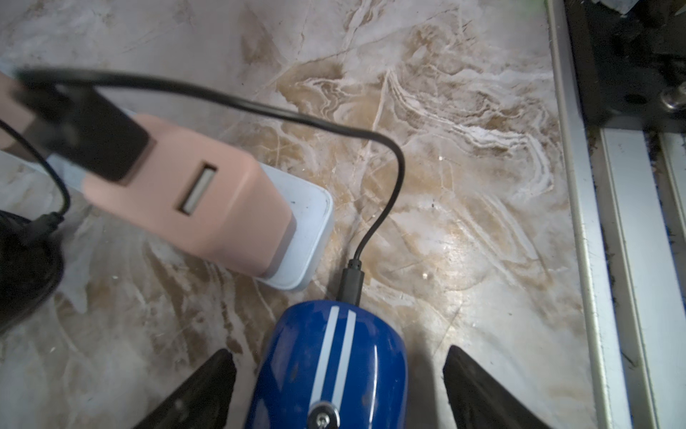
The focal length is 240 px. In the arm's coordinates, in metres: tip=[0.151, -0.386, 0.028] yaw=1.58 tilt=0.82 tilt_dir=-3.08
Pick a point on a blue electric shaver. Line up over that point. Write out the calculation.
Blue electric shaver: pixel (331, 370)
Spot straight below the gripper: (339, 359)
Error right in the image ≈ -0.001 m
Error up in the image ≈ 0.000 m
Image right, in the arm's axes = (cos(yaw), sin(yaw)) = (cos(1.58), sin(1.58)) = (-0.009, 1.000)
Image up, in the arm's axes = (-sin(yaw), cos(yaw)) = (-1.000, -0.009)
Move = error right * image right + error up * image up = -0.001 * (-0.009, 1.000) + 0.000 * (-1.000, -0.009) = (0.000, -0.001) m
Target = tip + move = (0.151, -0.386) + (0.000, -0.001) = (0.151, -0.387) m
Length of the move = sqrt(0.000^2 + (-0.001)^2) = 0.001 m
Lined up already (within 0.02 m)? 0.001 < 0.02, so yes
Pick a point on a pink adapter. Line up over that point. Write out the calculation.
Pink adapter: pixel (193, 201)
Spot straight below the gripper: (339, 359)
Error right in the image ≈ -0.029 m
Error up in the image ≈ 0.038 m
Image right, in the arm's axes = (cos(yaw), sin(yaw)) = (cos(1.58), sin(1.58)) = (-0.009, 1.000)
Image up, in the arm's axes = (-sin(yaw), cos(yaw)) = (-1.000, -0.009)
Move = error right * image right + error up * image up = -0.029 * (-0.009, 1.000) + 0.038 * (-1.000, -0.009) = (-0.038, -0.029) m
Target = tip + move = (0.151, -0.386) + (-0.038, -0.029) = (0.113, -0.415) m
Length of the move = sqrt((-0.038)^2 + (-0.029)^2) = 0.048 m
Lined up already (within 0.02 m)? 0.048 >= 0.02, so no
